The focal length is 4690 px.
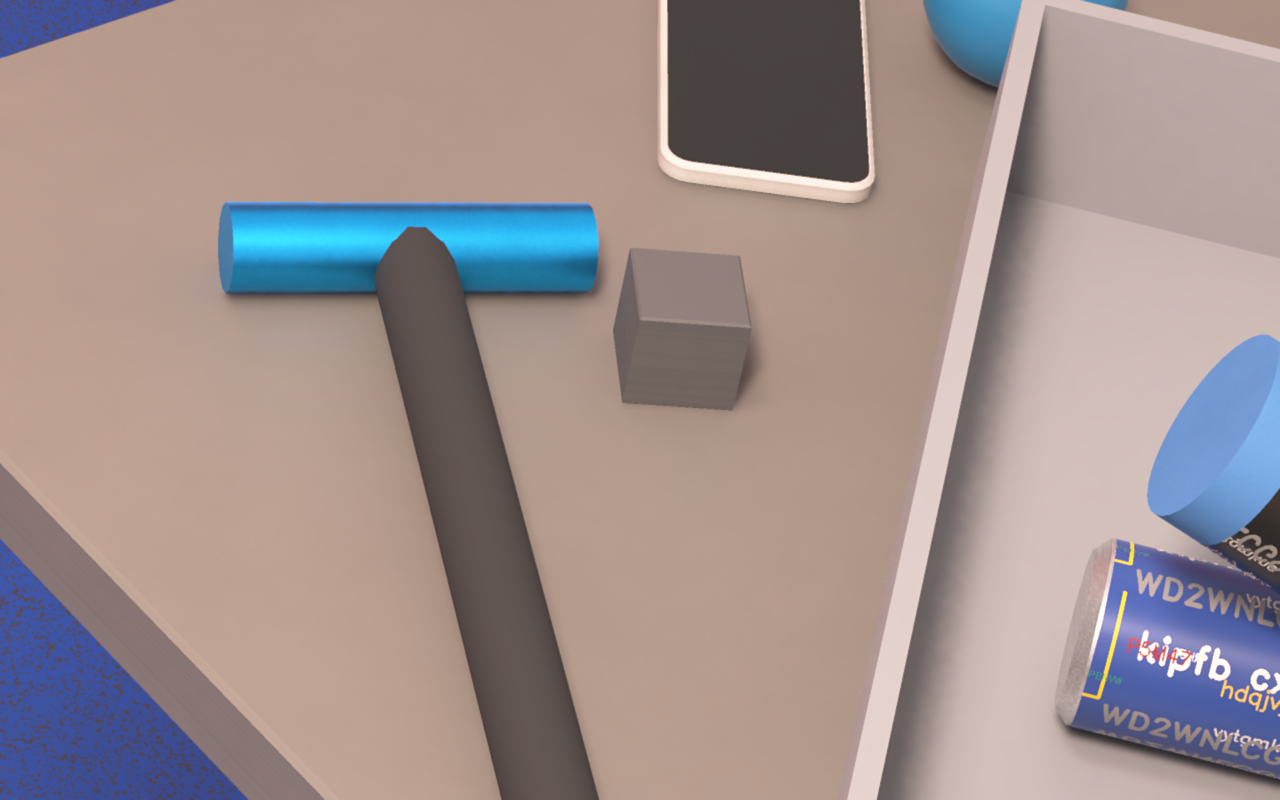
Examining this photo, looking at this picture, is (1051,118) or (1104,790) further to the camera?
(1051,118)

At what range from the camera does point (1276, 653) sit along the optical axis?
1265 mm

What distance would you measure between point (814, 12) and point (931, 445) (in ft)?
0.98

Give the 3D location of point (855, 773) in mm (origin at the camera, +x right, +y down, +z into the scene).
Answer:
(54, 93, 1169)

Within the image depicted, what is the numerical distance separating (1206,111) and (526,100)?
21.4 centimetres

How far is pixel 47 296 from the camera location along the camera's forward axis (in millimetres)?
1374

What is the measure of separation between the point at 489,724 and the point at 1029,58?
0.984ft

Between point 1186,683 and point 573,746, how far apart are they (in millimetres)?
169

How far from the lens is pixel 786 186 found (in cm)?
146.6

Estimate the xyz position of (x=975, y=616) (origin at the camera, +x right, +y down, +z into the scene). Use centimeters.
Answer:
(9.5, 6.1, 133.0)

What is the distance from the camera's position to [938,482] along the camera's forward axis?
4.132 feet

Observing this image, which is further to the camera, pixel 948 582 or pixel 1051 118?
pixel 1051 118

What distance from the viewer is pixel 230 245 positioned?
4.515 ft

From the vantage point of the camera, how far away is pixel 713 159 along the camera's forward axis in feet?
4.81

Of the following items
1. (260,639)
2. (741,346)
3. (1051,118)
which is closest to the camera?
(260,639)

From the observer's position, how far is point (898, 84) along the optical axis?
152.6 cm

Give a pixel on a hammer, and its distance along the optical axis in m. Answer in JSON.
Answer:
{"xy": [453, 423], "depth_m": 1.323}

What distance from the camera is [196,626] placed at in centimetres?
127.9
